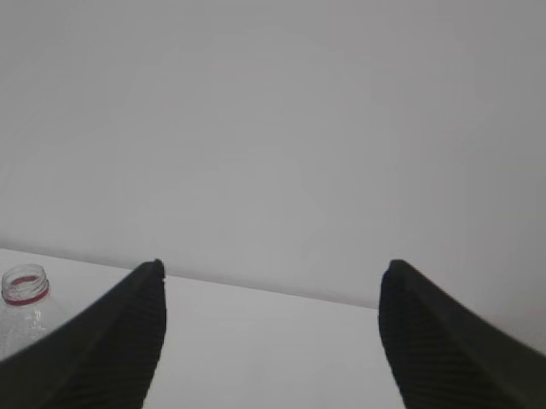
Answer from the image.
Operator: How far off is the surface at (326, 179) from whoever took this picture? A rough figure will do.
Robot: Approx. 60 centimetres
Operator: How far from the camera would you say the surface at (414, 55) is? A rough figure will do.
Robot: Approx. 51 centimetres
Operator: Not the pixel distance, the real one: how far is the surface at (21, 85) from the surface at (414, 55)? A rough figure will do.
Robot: Approx. 53 centimetres
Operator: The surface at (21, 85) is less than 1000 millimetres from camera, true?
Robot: Yes
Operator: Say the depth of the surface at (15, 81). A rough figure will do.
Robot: Approx. 59 centimetres
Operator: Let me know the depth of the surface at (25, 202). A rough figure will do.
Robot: Approx. 68 centimetres
